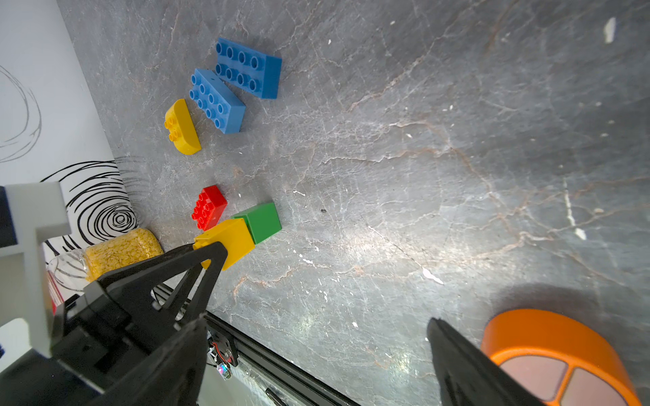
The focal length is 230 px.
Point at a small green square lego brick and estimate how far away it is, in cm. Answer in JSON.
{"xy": [260, 216], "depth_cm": 24.0}
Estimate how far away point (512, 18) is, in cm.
11.4
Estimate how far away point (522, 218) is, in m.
0.134
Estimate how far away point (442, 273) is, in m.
0.171
